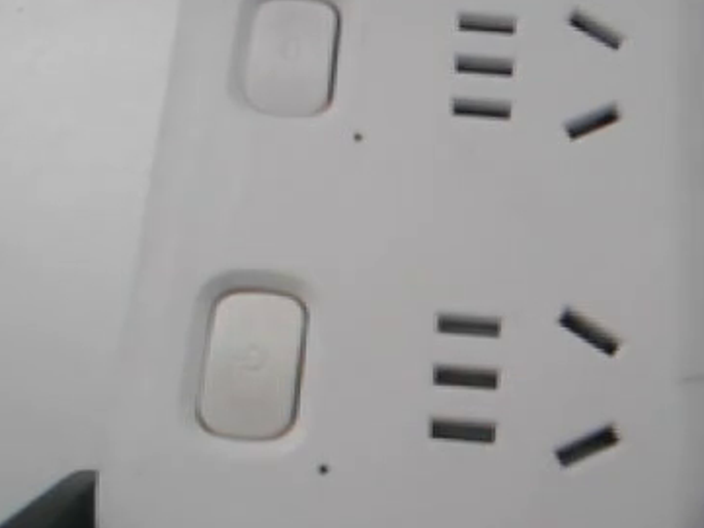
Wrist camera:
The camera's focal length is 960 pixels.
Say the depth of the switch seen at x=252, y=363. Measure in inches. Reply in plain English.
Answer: The camera sees the switch seen at x=252, y=363 at a depth of 4.0 in.
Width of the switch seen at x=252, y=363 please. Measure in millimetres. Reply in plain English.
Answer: The real-world width of the switch seen at x=252, y=363 is close to 10 mm.
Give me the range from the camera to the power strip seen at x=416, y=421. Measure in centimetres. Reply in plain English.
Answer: Along the camera's viewing axis, the power strip seen at x=416, y=421 is 9.8 cm out.
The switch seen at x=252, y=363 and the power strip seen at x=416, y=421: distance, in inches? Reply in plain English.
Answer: The estimated distance from the power strip seen at x=416, y=421 to the switch seen at x=252, y=363 is 0.7 in.
